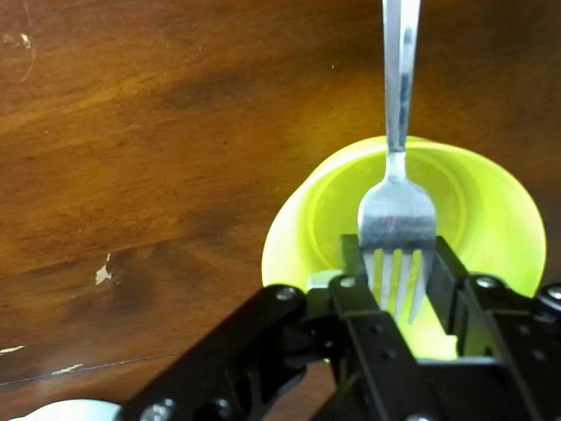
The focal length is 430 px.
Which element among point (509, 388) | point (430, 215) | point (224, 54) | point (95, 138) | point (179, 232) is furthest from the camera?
point (179, 232)

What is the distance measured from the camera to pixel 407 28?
0.444 feet

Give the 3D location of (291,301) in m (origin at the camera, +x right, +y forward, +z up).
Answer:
(0.003, 0.116, -0.025)

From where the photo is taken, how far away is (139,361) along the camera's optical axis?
0.935ft

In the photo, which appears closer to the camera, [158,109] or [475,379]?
[475,379]

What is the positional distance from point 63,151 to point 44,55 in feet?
0.144

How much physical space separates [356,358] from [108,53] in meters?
0.168

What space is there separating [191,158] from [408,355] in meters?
0.155

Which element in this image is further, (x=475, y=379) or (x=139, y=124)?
(x=139, y=124)

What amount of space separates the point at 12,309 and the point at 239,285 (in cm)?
13.7

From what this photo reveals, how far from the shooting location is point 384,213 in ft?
0.507

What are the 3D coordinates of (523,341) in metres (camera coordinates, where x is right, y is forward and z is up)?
(0.052, 0.088, -0.028)

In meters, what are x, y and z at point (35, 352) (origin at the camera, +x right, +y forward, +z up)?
(-0.154, 0.286, -0.090)

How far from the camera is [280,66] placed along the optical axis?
18.9cm

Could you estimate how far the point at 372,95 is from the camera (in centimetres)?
19.3

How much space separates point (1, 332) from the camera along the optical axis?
278mm

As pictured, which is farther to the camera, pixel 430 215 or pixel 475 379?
pixel 430 215

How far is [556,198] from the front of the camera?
0.209 meters

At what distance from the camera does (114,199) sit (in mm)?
227

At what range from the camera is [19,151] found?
0.217m

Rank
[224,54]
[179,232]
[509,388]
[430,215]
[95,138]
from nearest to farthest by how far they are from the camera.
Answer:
1. [509,388]
2. [430,215]
3. [224,54]
4. [95,138]
5. [179,232]

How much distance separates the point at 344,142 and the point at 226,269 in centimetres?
9.9

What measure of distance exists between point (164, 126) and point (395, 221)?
4.62 inches
